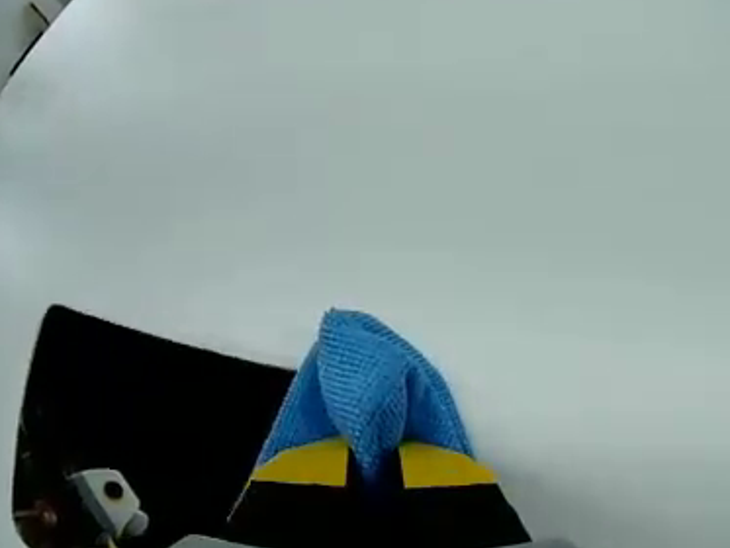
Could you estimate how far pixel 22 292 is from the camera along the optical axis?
0.685ft

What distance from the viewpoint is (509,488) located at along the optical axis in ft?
0.38

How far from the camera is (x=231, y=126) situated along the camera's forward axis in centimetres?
20.5

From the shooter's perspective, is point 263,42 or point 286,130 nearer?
point 286,130

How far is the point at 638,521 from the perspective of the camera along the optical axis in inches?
3.95

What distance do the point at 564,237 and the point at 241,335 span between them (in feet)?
0.43

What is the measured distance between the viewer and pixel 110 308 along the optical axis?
18.0cm

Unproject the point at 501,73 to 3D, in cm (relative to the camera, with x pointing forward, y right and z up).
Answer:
(17.8, 6.8, 9.8)

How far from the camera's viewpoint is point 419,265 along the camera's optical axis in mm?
153

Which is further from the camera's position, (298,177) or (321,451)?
(298,177)

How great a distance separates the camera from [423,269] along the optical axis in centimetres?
15.2

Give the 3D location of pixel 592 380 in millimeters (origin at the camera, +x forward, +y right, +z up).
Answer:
(123, 78, -37)

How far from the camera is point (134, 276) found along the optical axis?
0.18 meters

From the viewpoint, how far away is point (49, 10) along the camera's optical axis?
8.853ft

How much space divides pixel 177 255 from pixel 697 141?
25.7 cm

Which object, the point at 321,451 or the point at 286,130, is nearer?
the point at 321,451

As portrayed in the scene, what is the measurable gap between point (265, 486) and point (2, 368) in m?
0.25

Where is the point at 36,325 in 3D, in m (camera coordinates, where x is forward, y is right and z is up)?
(0.194, -0.202, -0.035)

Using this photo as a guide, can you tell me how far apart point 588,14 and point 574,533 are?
258 mm

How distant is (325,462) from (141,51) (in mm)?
344

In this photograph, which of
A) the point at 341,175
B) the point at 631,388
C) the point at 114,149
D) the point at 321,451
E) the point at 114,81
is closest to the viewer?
the point at 321,451

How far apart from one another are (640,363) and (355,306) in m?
0.11

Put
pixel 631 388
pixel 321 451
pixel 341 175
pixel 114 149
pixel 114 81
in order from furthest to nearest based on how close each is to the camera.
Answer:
pixel 114 81
pixel 114 149
pixel 341 175
pixel 631 388
pixel 321 451
